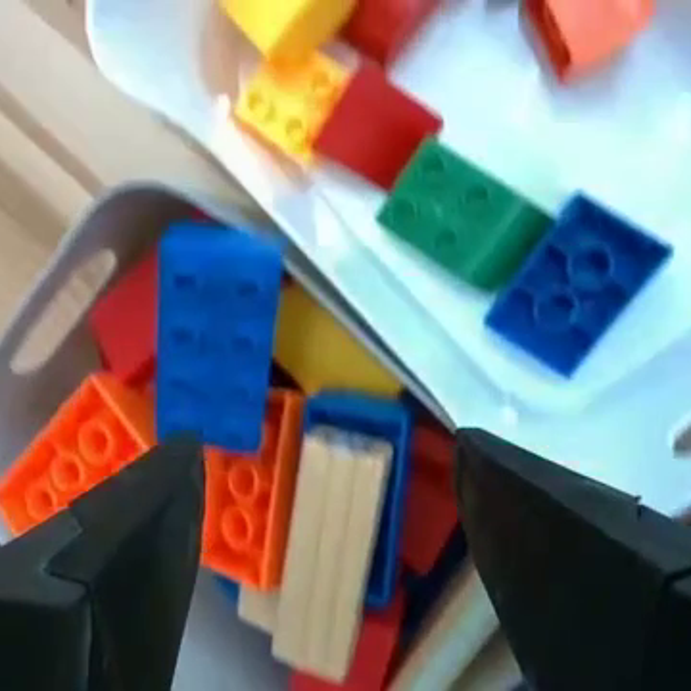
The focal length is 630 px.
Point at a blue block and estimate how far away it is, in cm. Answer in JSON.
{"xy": [594, 260], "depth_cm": 19.2}
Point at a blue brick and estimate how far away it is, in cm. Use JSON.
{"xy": [352, 411], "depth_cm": 19.5}
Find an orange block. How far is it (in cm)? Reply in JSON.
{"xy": [95, 438], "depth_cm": 20.7}
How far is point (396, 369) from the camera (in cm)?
18.2
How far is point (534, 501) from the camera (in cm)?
8.3
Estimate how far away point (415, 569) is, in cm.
21.9
